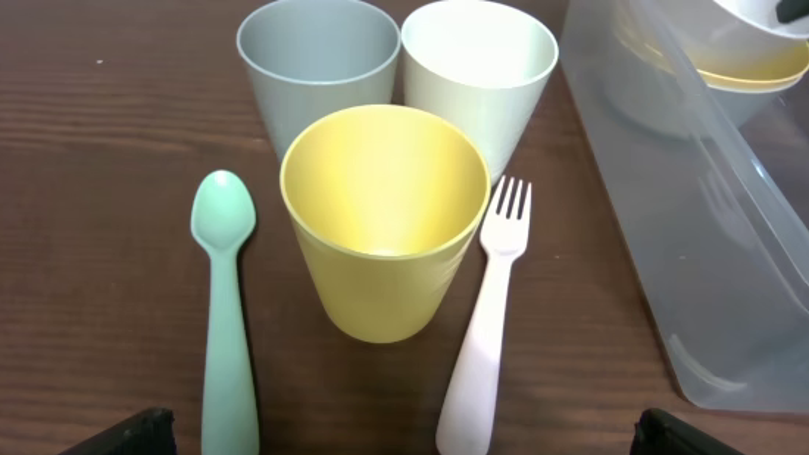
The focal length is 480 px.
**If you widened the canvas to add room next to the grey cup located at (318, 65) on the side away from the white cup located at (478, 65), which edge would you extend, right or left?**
Left.

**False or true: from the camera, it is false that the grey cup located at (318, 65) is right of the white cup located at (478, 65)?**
True.

